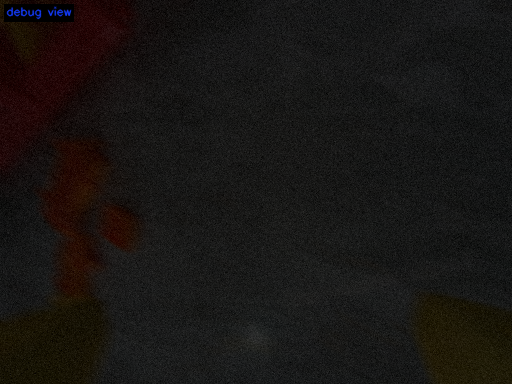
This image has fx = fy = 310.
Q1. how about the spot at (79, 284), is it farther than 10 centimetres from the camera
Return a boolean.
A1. True

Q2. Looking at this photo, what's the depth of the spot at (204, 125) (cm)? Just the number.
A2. 21.4

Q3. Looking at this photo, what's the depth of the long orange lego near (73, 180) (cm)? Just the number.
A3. 26.9

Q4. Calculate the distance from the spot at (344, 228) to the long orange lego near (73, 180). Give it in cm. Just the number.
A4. 23.0

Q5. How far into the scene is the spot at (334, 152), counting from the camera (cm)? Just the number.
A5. 17.5

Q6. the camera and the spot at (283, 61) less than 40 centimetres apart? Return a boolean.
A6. True

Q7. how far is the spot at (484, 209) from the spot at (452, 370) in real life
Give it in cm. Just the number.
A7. 9.7

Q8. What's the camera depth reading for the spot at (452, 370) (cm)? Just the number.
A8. 7.7

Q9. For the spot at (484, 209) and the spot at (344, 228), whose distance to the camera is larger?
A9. spot at (344, 228)

